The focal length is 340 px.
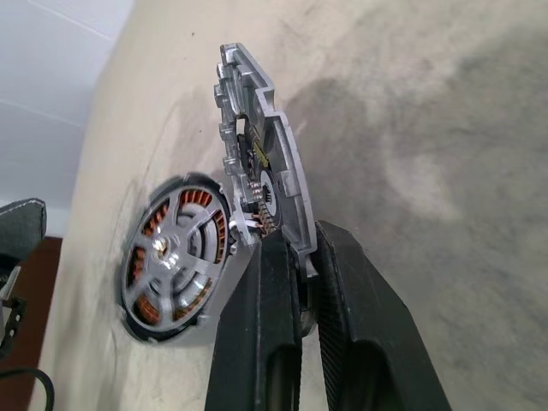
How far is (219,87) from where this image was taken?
13.3cm

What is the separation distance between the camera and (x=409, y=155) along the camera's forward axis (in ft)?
0.353

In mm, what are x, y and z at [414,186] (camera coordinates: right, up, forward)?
(45, 6, 104)

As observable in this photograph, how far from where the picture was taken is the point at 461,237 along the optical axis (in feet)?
0.299

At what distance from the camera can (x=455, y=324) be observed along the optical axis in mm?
89

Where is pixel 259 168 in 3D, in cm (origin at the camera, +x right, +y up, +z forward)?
(-0.4, 1.3, 11.7)

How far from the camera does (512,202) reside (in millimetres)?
84

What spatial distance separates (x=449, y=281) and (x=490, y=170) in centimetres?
3.1

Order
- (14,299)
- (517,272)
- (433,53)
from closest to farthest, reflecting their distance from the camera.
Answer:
(517,272) < (433,53) < (14,299)

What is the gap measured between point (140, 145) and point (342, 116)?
275 millimetres

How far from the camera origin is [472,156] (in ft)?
0.305

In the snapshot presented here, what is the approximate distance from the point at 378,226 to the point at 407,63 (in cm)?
5.6

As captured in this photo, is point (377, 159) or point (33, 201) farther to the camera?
point (33, 201)

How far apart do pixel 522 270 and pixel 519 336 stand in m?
0.015

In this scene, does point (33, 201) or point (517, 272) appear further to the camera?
point (33, 201)

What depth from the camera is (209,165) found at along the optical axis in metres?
0.216

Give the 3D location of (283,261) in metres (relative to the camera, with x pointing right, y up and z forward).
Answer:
(0.003, -0.013, 0.076)

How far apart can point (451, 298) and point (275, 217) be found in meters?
0.054

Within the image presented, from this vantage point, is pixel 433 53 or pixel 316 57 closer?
pixel 433 53

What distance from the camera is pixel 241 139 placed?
0.431 feet

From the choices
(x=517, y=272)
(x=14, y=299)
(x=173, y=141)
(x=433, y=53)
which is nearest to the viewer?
(x=517, y=272)

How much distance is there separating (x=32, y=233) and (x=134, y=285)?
78 millimetres

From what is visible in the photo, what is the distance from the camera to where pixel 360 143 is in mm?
124
